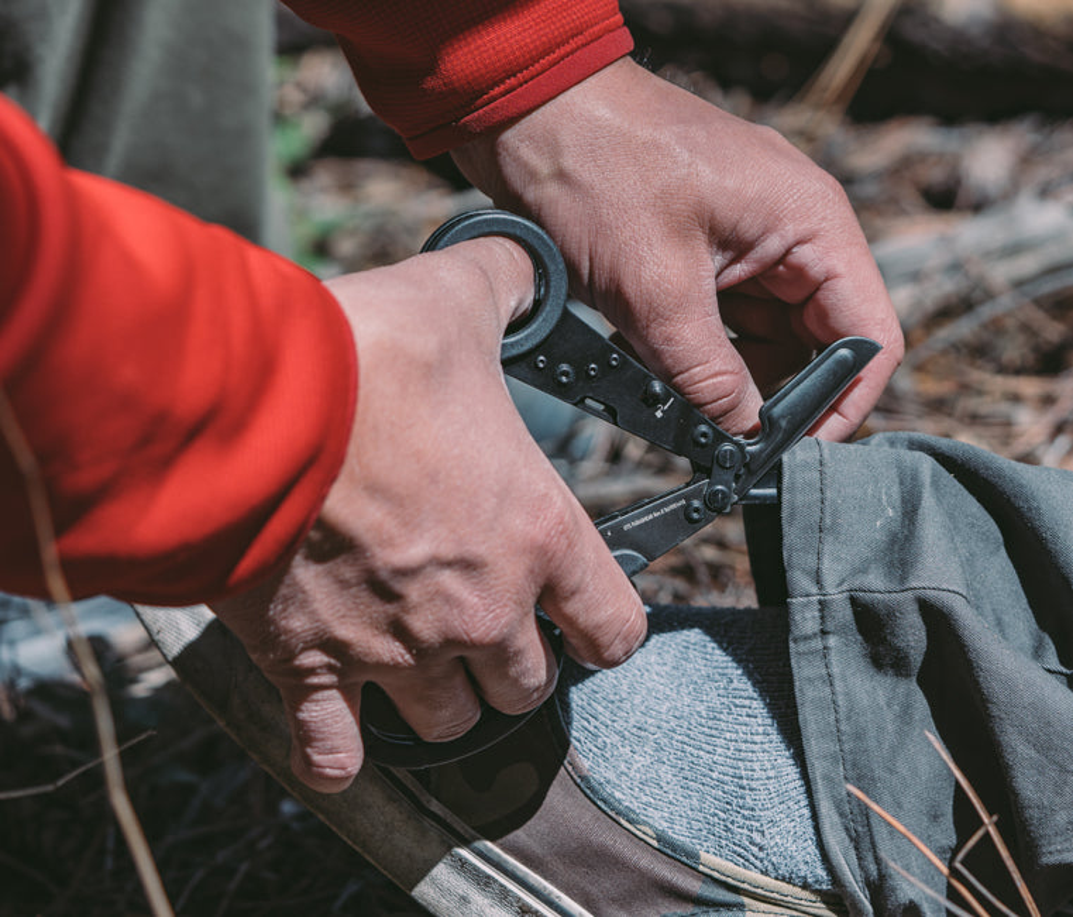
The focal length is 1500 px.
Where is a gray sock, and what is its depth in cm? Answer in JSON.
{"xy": [704, 741], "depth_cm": 35.8}
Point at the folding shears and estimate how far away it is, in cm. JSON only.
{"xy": [640, 414], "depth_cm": 34.3}
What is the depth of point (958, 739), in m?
0.34
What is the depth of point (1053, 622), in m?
0.34
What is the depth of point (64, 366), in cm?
25.1
